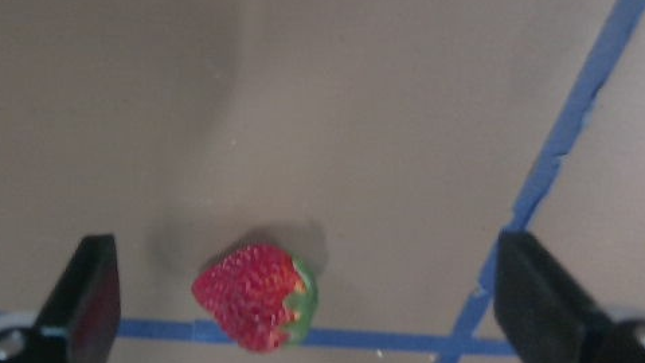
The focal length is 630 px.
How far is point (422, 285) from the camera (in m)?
0.238
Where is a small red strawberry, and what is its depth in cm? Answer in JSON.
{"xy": [258, 293], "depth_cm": 20.4}
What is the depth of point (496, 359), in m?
0.263
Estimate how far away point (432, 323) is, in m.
0.249
